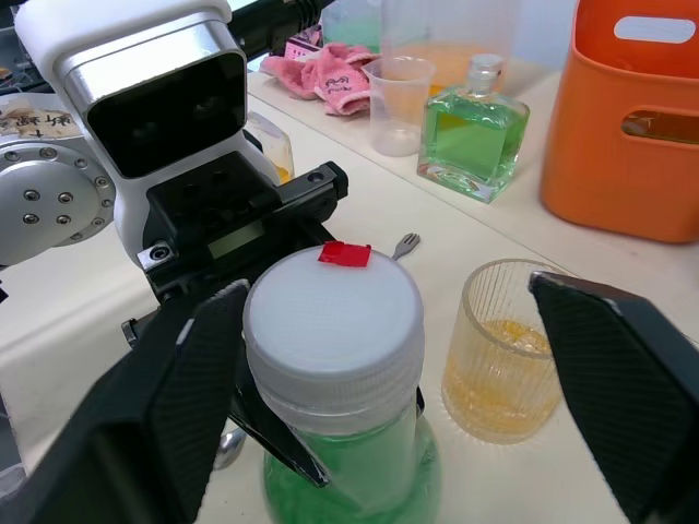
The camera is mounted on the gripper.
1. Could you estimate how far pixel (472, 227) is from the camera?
Around 41.5 cm.
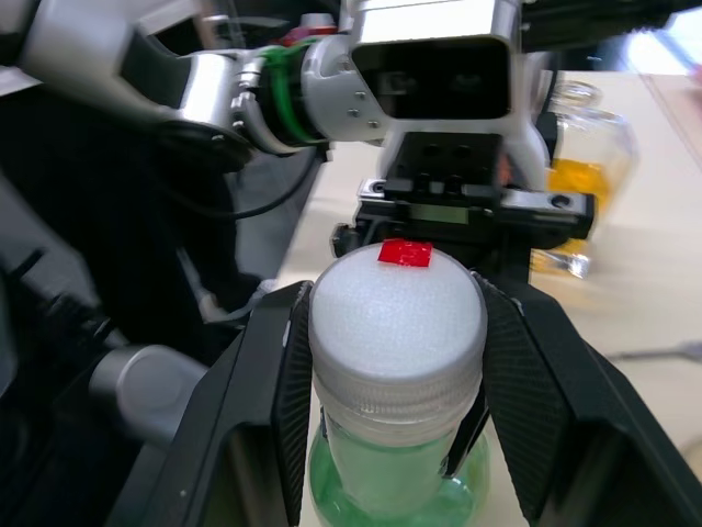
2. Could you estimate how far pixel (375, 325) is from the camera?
Around 8.7 cm.
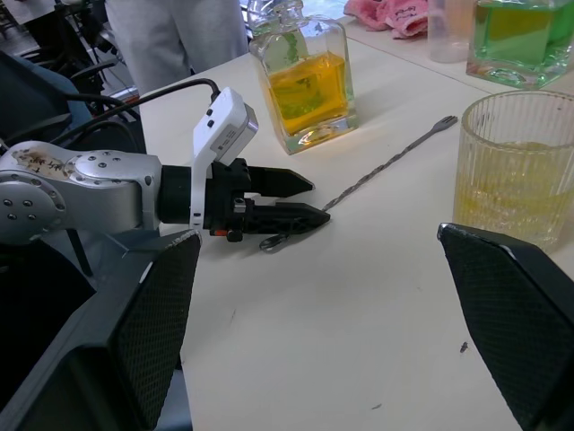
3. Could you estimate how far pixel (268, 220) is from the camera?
Around 27.9 cm.
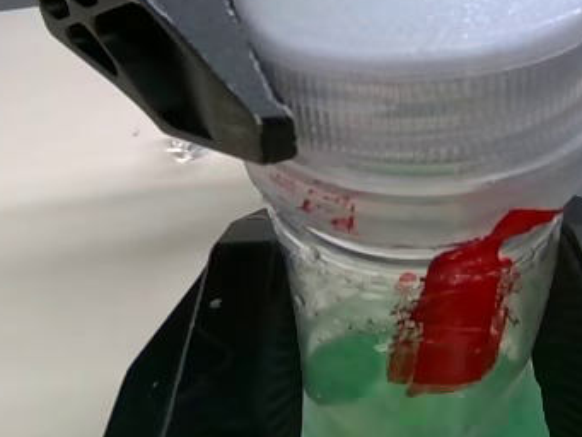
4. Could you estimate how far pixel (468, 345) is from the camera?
Around 6.6 cm.
